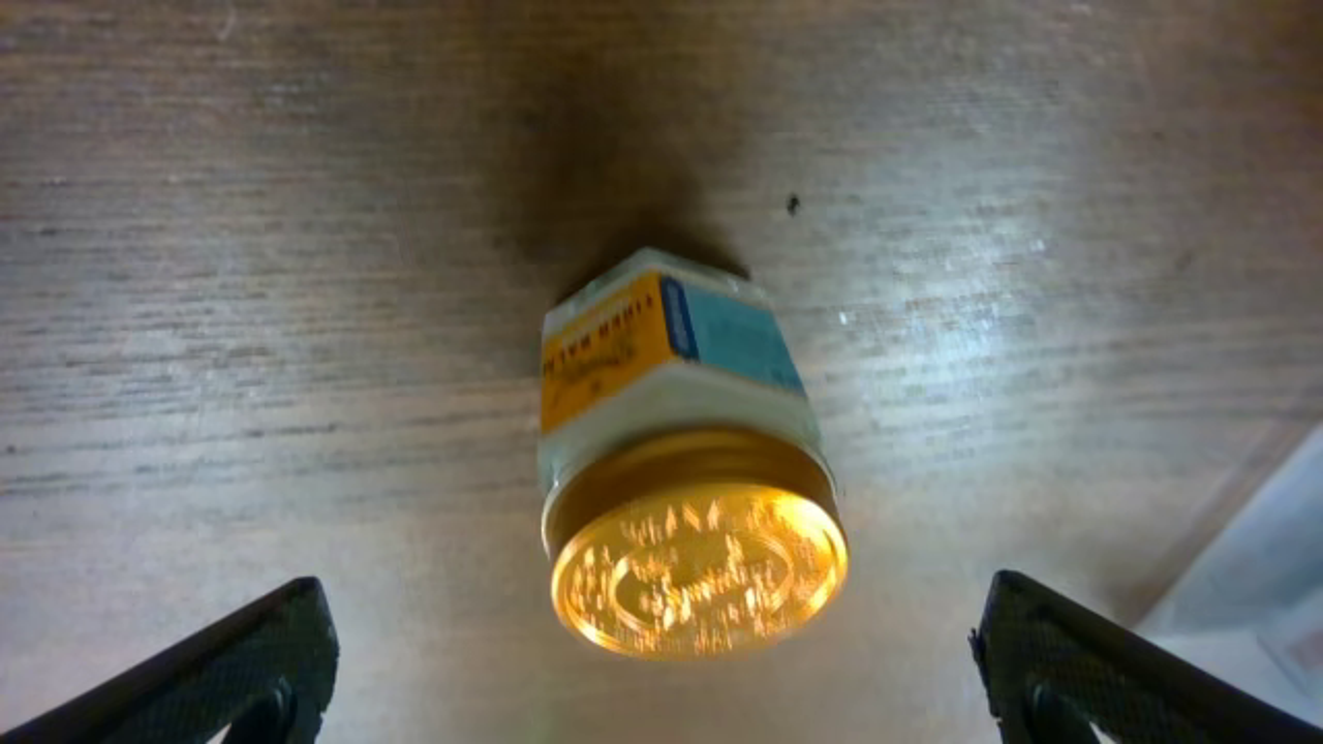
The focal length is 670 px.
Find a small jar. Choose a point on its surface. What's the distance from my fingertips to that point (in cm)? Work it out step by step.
Where the fingertips would meet: at (656, 610), depth ≈ 9.5 cm
Small jar: at (691, 523), depth ≈ 7.8 cm
Ahead = object depth − fingertip depth = 7.8 − 9.5 = -1.7 cm
Right of the fingertips ≈ 0.4 cm
Down from the fingertips ≈ -1.6 cm
Distance = √(ahead² + right² + down²) = √((-1.7)² + 0.4² + (-1.6)²) = 2.4 cm
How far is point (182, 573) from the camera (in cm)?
15.4
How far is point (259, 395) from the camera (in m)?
0.12
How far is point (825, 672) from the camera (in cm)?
22.2
